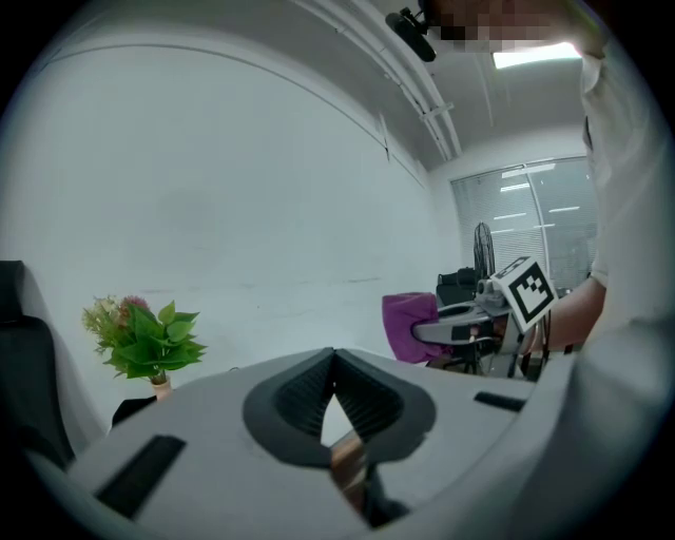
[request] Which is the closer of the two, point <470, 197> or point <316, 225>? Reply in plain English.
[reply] Checking point <470, 197> against point <316, 225>, the one with less depth is point <316, 225>.
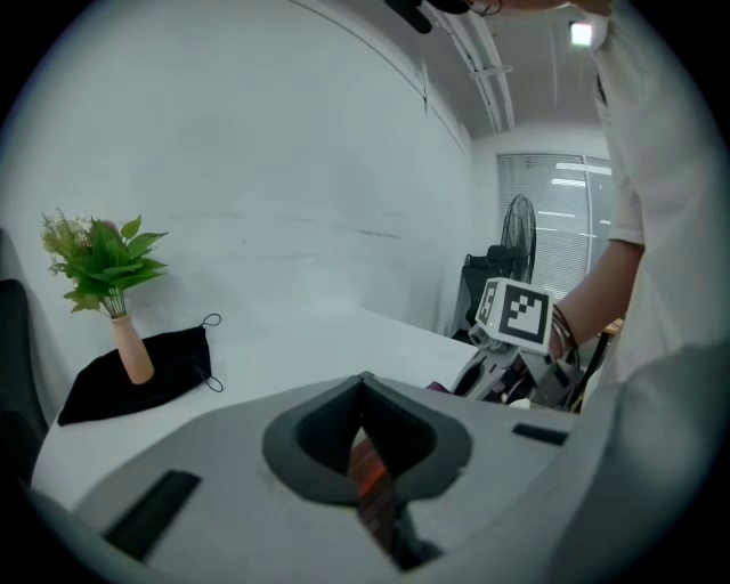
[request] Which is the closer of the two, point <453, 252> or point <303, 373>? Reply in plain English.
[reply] Checking point <453, 252> against point <303, 373>, the one with less depth is point <303, 373>.
